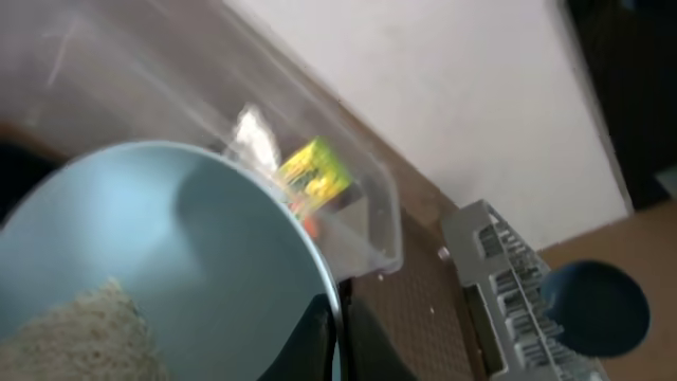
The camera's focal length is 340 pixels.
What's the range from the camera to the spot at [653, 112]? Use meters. 0.736 meters.
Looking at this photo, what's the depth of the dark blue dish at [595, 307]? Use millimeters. 745 millimeters.
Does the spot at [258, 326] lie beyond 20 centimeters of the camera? Nope.
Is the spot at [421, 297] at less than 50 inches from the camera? Yep.
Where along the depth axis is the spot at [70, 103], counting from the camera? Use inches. 9.2 inches.
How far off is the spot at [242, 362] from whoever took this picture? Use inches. 4.9 inches.
